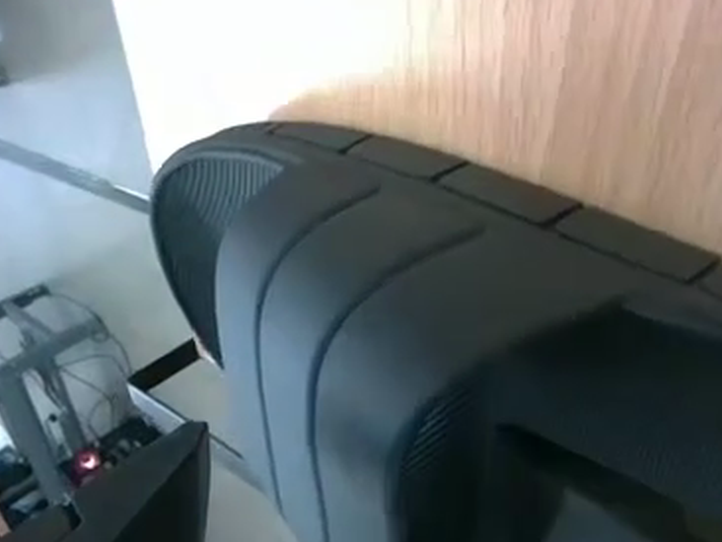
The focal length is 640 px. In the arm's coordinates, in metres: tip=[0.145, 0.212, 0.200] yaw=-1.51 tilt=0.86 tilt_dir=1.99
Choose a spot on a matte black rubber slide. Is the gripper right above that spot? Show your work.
Matte black rubber slide: at (448, 373)
Where the gripper would land: (352, 450)
Gap right in the picture: about 0.016 m
Gap up in the picture: about 0.026 m
Picture right, in the arm's axes = (cos(yaw), sin(yaw)) = (cos(-1.51), sin(-1.51)) = (0.061, -0.998)
Picture up, in the arm's axes = (-sin(yaw), cos(yaw)) = (0.998, 0.061)
Move = gap right * picture right + gap up * picture up = 0.016 * (0.061, -0.998) + 0.026 * (0.998, 0.061) = (0.027, -0.014) m
New position = tip + move = (0.145, 0.212) + (0.027, -0.014) = (0.172, 0.198) m
Length of the move = sqrt(0.027^2 + (-0.014)^2) = 0.030 m
Lined up (within 0.02 m)? 0.030 >= 0.02, so no
